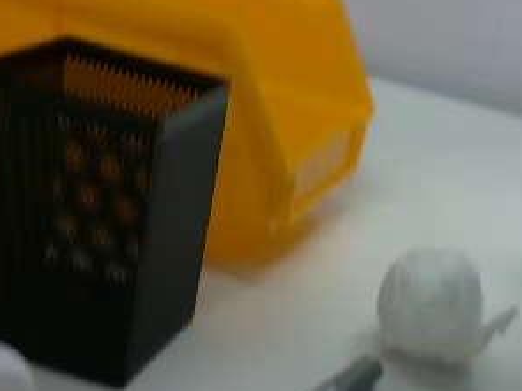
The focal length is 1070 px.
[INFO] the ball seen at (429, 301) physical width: 5.3 centimetres
